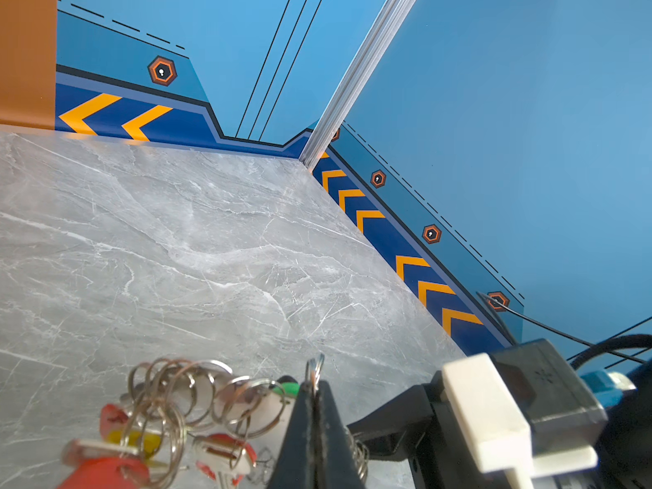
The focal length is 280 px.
closer one? the point at x=231, y=79 / the point at x=292, y=145
Answer in a sentence. Answer: Measured from the camera, the closer of the point at x=231, y=79 and the point at x=292, y=145 is the point at x=231, y=79.
Which is further off, the point at x=302, y=159 or the point at x=26, y=83? Answer in a sentence. Answer: Of the point at x=302, y=159 and the point at x=26, y=83, the camera is farther from the point at x=302, y=159.
Based on this photo, what's the distance between the point at x=231, y=79 and the point at x=292, y=145? Answer in a sentence. Answer: A string stretched from the point at x=231, y=79 to the point at x=292, y=145 would measure 28.4 cm.
Quick one: depth of the point at x=589, y=309? Answer in a sentence. Answer: The estimated depth of the point at x=589, y=309 from the camera is 56.0 cm.
i need the depth for the point at x=452, y=16
Answer in a sentence. Answer: The distance between the lens and the point at x=452, y=16 is 61.1 cm.
does the point at x=507, y=140 exceed 95 cm in distance from the camera Answer: No.
